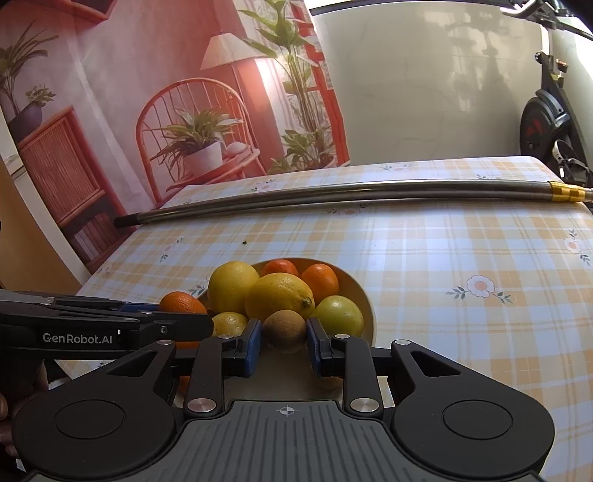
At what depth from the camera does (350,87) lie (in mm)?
1170

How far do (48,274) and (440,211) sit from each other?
1.377 m

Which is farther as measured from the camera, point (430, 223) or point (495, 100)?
point (495, 100)

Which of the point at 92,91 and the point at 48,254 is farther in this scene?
the point at 48,254

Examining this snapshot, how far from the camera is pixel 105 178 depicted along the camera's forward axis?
672 millimetres

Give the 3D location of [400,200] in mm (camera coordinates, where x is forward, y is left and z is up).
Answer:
(376, -170, 86)

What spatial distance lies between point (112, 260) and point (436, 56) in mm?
1526

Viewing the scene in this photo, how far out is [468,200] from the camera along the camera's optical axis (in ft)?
1.073

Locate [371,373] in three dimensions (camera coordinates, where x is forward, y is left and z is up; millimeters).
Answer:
(71, -25, -32)

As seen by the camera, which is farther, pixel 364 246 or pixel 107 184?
pixel 107 184

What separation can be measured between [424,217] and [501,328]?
0.189 m

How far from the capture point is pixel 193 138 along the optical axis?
2.661ft

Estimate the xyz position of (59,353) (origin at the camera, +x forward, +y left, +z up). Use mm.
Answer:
(93, 107, -44)

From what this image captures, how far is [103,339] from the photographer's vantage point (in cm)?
11.5

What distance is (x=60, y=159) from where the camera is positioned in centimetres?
55.3

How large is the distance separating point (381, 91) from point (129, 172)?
1.188m

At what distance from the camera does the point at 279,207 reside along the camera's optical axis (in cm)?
46.6

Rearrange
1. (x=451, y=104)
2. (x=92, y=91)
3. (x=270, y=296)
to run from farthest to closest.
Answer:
1. (x=451, y=104)
2. (x=92, y=91)
3. (x=270, y=296)

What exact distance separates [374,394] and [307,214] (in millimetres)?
375

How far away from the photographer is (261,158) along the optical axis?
1.007 metres

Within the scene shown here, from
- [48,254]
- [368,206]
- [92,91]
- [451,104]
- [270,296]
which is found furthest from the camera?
[451,104]

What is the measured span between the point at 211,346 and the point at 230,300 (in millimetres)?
168

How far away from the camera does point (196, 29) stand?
649mm
